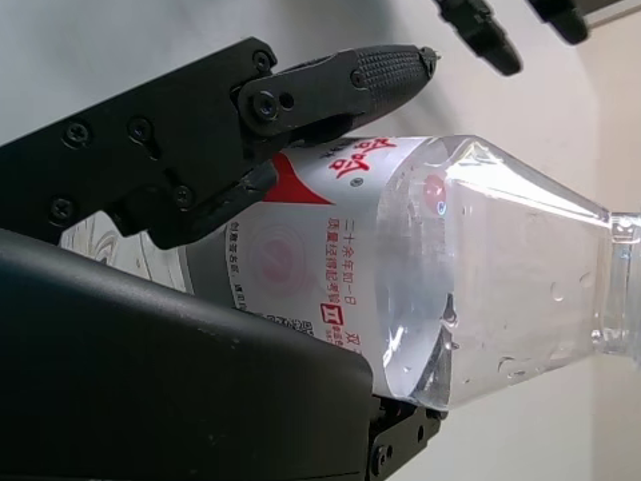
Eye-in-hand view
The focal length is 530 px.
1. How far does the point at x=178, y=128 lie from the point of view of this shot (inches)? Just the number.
3
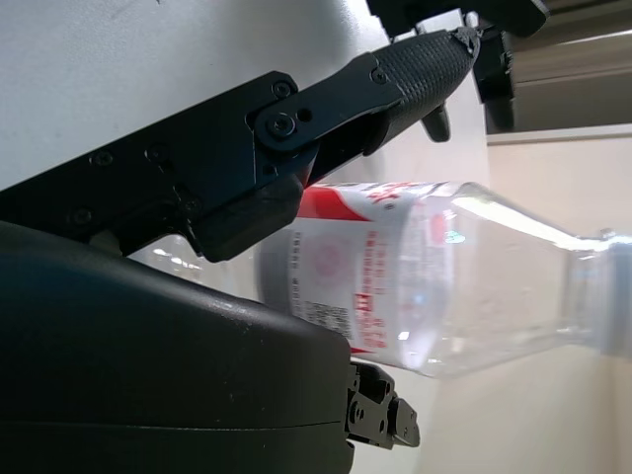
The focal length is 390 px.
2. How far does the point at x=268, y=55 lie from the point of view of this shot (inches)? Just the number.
9
